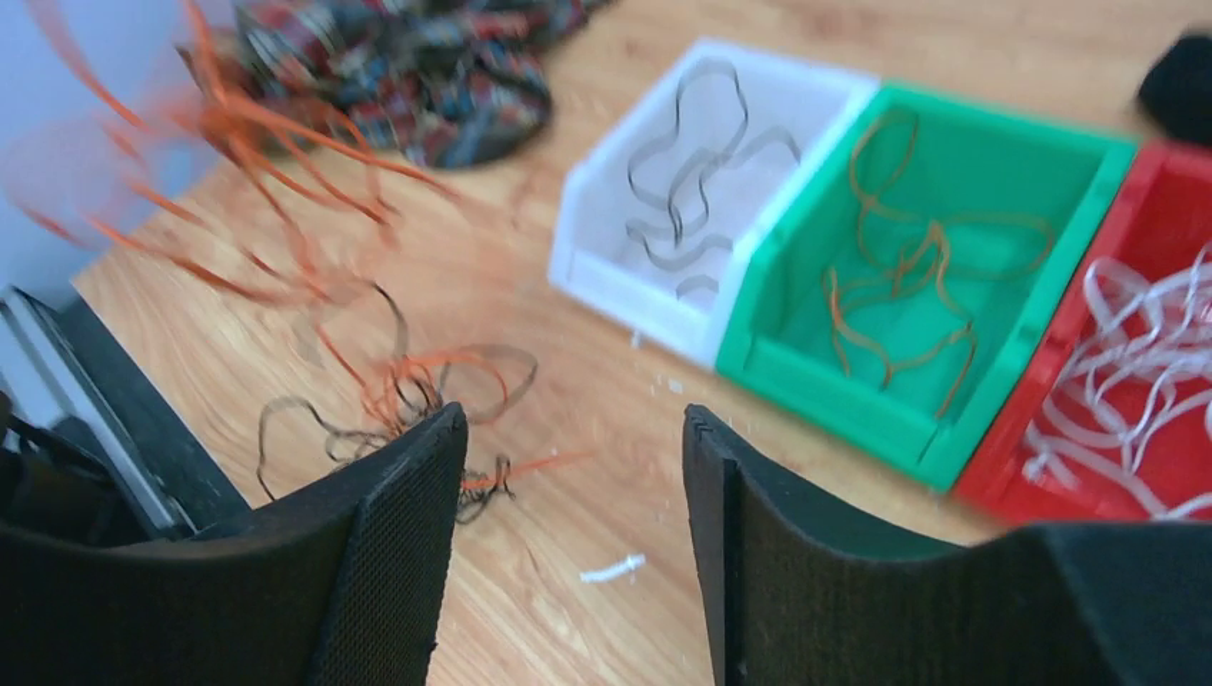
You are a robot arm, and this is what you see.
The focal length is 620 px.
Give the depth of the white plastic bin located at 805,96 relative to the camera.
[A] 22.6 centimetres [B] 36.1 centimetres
B

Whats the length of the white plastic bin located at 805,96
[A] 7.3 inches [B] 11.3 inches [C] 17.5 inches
A

